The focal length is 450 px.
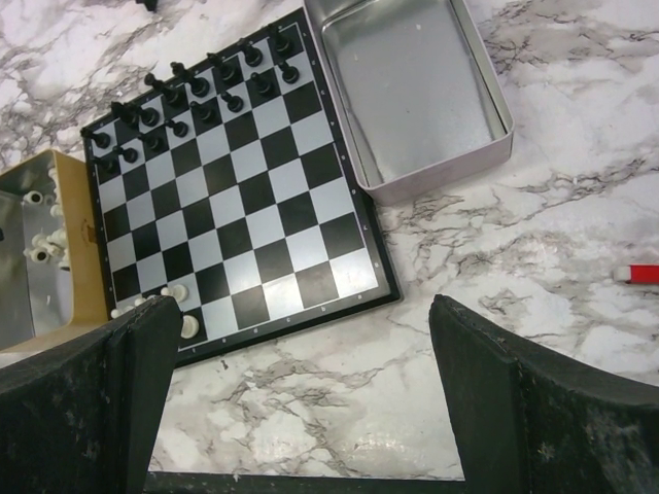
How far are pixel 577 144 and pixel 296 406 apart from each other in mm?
297

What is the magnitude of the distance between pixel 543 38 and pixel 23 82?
0.598 meters

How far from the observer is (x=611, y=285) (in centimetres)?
30.8

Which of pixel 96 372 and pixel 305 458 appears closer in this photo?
pixel 96 372

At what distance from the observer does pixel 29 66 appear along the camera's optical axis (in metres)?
0.558

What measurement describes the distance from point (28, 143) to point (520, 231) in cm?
56.1

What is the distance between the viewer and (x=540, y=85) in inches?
13.55

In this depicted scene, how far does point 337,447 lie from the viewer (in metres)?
0.352

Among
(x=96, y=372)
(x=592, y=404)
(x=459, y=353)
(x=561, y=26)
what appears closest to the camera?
(x=592, y=404)

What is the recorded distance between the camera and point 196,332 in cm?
38.9

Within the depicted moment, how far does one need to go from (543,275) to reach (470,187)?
0.084 m

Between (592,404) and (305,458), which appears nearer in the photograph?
(592,404)

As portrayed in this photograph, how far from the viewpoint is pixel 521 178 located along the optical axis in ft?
1.109

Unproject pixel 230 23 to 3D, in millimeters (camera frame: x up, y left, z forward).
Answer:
(231, 103, 457)

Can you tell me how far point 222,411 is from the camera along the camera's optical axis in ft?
1.280

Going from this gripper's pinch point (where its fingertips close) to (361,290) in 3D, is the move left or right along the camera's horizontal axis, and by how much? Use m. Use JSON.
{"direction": "right", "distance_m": 0.034}

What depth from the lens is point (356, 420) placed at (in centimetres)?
35.1

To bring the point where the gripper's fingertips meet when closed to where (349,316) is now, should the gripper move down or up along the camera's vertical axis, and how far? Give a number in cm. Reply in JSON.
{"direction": "down", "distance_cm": 3.7}

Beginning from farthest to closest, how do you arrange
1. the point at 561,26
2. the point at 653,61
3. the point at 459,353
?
the point at 561,26 → the point at 653,61 → the point at 459,353

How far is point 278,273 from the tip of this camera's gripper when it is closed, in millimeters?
229

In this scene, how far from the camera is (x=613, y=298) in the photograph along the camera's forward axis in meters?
0.306

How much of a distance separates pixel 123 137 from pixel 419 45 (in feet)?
1.011

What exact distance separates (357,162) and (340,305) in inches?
4.55

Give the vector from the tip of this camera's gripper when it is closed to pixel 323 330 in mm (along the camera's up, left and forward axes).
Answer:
(-50, -4, 222)

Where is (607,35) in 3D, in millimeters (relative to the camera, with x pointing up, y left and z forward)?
(157, -206, 334)

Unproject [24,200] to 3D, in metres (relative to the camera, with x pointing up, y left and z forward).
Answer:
(0.055, 0.361, 0.515)

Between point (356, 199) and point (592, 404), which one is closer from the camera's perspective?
point (592, 404)
